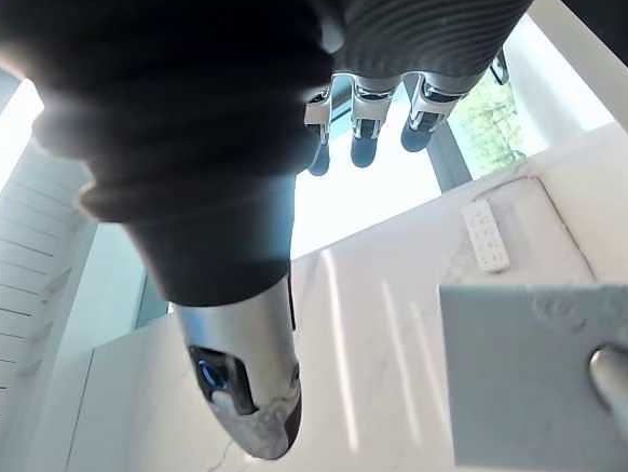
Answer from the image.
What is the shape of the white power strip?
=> A long, narrow rectangle
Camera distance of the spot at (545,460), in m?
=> 0.137 m
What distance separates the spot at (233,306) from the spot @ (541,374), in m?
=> 0.148 m
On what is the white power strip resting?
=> The white power strip is resting on a pale, marbled surface.
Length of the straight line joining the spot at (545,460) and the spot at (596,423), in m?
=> 0.025 m
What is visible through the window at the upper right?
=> Green foliage
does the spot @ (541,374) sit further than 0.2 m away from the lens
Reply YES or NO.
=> NO
